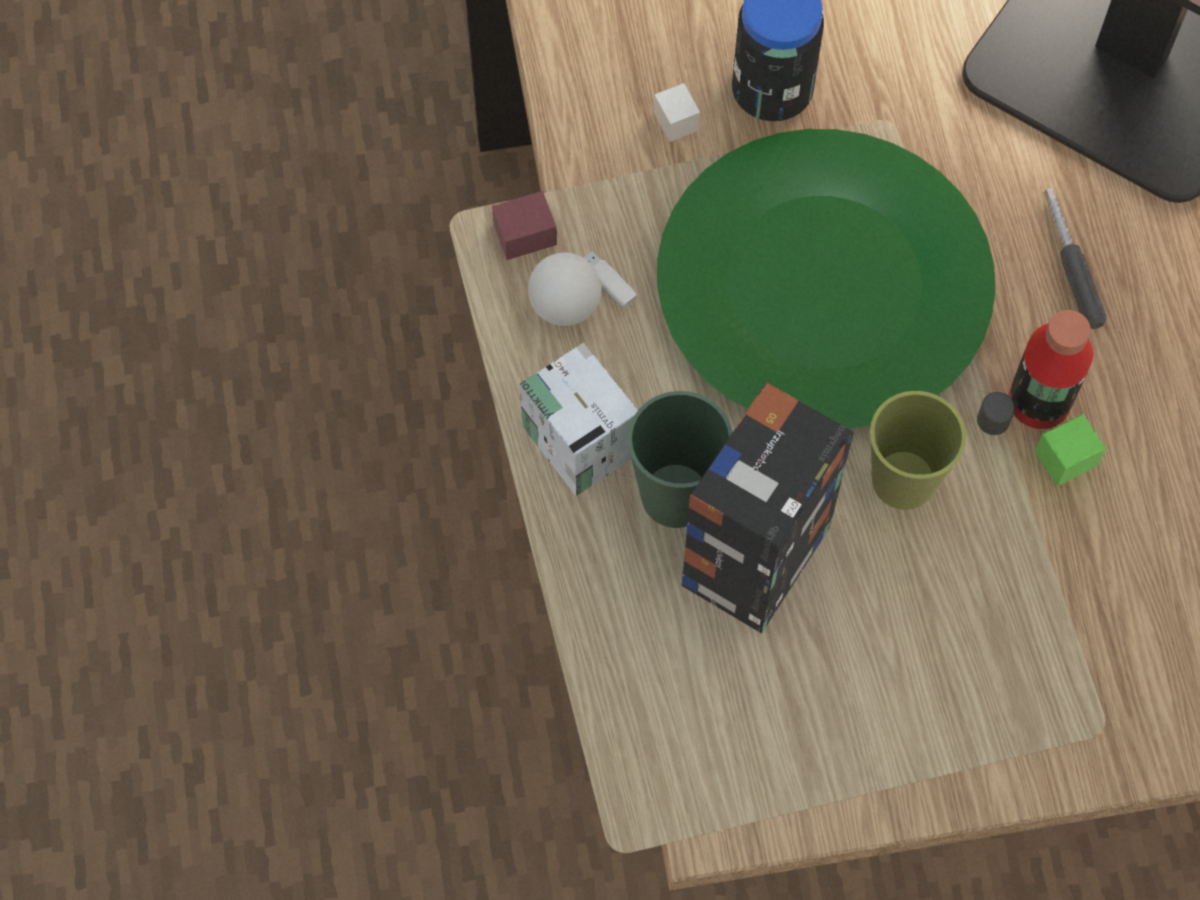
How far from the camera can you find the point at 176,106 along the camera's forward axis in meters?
2.844

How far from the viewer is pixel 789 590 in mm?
1724

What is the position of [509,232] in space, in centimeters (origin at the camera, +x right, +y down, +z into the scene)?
(-7.1, -17.0, 181.1)

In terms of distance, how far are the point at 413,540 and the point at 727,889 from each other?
525 millimetres

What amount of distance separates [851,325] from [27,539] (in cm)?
118.4

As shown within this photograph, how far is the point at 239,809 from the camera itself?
249.4 centimetres

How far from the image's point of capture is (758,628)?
5.595 feet

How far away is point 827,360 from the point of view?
70.71 inches

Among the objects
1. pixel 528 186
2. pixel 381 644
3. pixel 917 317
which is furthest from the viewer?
pixel 528 186

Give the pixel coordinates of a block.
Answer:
(676, 112)

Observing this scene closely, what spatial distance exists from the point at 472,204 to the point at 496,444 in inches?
12.45

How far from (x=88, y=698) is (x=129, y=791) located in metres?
0.117

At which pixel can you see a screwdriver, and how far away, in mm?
(1076, 268), 1815 mm

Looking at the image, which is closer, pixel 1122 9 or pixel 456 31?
pixel 1122 9

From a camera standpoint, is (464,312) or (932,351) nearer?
(932,351)

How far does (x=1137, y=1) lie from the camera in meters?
1.825

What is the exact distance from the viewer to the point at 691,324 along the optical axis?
179.9 centimetres

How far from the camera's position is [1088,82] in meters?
1.890

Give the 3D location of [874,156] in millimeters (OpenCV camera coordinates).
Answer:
(220, -235, 1858)
